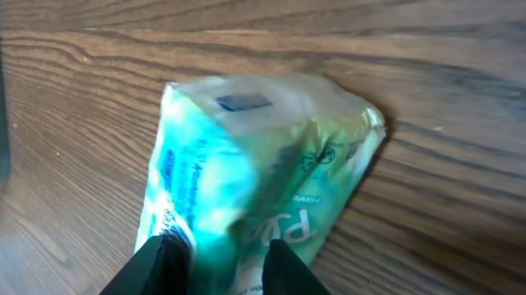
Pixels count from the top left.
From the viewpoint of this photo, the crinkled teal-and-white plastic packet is 77 millimetres away.
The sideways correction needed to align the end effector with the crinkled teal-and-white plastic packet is 11 millimetres right.
